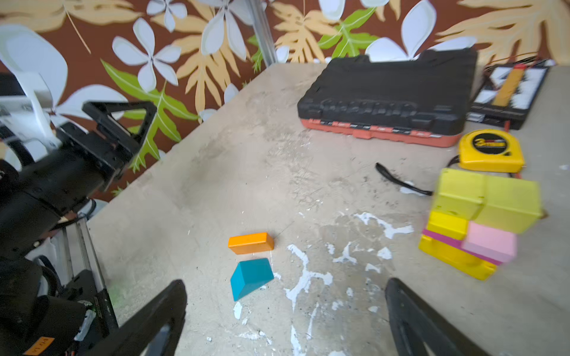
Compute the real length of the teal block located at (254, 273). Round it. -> Somewhere around 2 inches.
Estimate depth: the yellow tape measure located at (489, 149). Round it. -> Close to 10 inches.
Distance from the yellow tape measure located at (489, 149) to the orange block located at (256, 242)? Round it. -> It comes to 13 inches.
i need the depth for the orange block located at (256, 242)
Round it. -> Around 11 inches.
